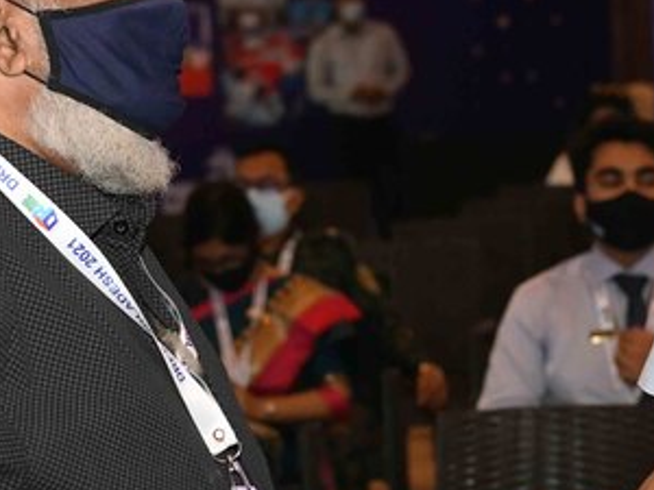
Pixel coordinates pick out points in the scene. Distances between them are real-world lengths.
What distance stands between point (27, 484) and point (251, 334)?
424cm

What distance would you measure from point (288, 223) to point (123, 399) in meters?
5.91

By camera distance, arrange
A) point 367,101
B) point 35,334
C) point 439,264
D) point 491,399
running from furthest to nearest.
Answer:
point 367,101
point 439,264
point 491,399
point 35,334

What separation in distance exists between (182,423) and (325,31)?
1347 cm

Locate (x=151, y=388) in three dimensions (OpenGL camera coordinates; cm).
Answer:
(-16, -13, -211)

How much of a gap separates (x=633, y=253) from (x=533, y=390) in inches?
17.0

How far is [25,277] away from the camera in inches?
81.4

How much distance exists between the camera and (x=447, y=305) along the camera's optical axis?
25.1ft

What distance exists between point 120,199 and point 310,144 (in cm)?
1378

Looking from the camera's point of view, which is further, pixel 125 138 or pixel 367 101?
pixel 367 101

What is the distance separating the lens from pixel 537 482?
15.1 ft

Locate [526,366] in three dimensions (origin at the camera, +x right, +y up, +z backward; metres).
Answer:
(0.50, -0.30, -5.81)

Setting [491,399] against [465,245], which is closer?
[491,399]

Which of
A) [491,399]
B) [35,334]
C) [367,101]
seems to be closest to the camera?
[35,334]

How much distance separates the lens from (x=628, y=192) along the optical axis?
5868mm

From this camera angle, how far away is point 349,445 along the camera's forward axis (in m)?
6.21

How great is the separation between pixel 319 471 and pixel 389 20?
1112cm

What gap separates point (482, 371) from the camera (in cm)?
689

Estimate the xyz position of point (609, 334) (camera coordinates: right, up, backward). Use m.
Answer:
(0.69, -0.22, -5.70)

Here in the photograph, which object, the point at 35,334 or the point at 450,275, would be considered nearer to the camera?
the point at 35,334

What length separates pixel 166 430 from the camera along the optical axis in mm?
2099

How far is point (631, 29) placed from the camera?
2038cm

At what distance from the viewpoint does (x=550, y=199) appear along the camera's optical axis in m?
9.87
